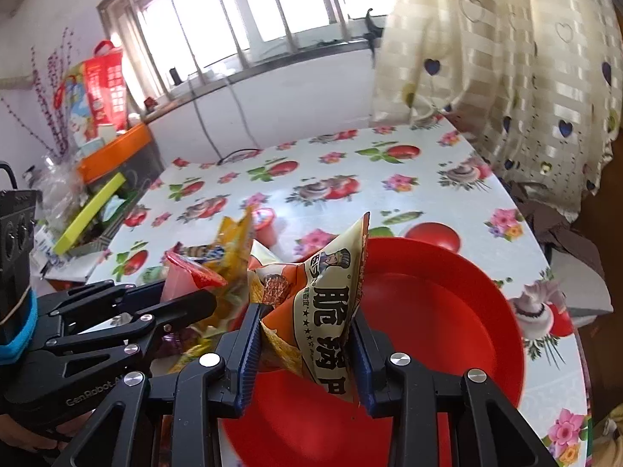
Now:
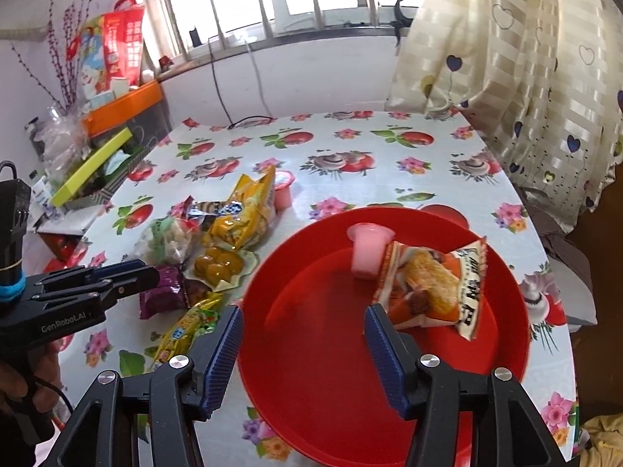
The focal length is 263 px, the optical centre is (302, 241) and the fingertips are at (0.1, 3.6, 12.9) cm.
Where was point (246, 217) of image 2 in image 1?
[227, 262]
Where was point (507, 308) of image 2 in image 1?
[500, 327]
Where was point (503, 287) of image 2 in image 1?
[495, 305]
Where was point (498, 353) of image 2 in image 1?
[496, 374]
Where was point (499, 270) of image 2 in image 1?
[488, 288]
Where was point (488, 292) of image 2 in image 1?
[481, 313]
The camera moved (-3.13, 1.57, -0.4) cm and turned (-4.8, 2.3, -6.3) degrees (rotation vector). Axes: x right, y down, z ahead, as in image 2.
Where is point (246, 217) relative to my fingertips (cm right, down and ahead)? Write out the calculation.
In image 1: (227, 262)
Lens distortion: small
With the camera's turn undone = (227, 262) rotated by (4.8, -2.3, 6.3) degrees = (215, 231)
Parallax in x = 215 - 246 = -31 px
Pixels from centre = 215 - 302 = -87 px
Depth = (focal length · move right - pixels from centre · move ahead) / parallax = (263 · (-3.13) - (-87) · (-0.4)) / (-31) = (-823.19 - 34.8) / (-31) = -857.99 / (-31) = 27.7 cm
Right of the camera = (x - centre x) · depth / focal length = (246 - 302) · 27.7 / 263 = -5.9 cm
Down from the camera = (y - centre y) · depth / focal length = (217 - 241) · 27.7 / 263 = -2.5 cm
Offset = (right, down, depth) - fingertips = (-5.9, -2.5, 27.7) - (0.1, 3.6, 12.9) = (-6.0, -6.1, 14.8) cm
Between the fingers? no
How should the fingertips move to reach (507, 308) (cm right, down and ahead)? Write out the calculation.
In image 1: (500, 327)
Lens distortion: too large to triangulate
Depth ≈ 16.0 cm
Right of the camera ≈ 16.7 cm
Down from the camera ≈ 5.4 cm
Offset = (right, down, depth) - fingertips = (16.7, 5.4, 16.0) - (0.1, 3.6, 12.9) = (16.6, 1.8, 3.1) cm
Between the fingers? no
